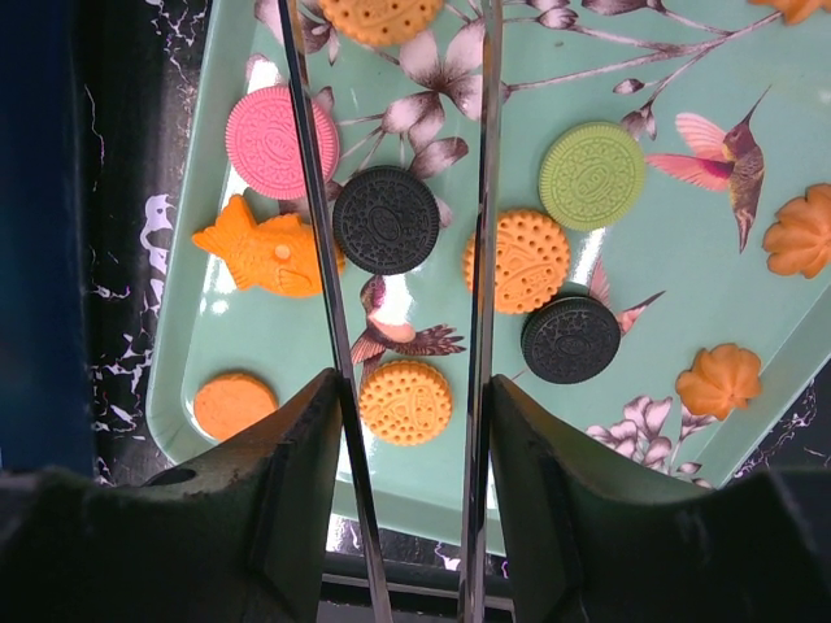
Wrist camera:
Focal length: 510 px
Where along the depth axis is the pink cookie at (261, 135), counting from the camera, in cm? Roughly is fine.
Approx. 20cm.
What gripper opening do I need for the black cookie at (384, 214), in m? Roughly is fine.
Approx. 0.04m.
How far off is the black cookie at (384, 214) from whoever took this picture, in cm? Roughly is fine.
Approx. 21cm.
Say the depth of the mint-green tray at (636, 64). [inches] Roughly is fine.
Approx. 8in.
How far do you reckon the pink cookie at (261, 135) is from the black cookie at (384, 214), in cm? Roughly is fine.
Approx. 6cm.
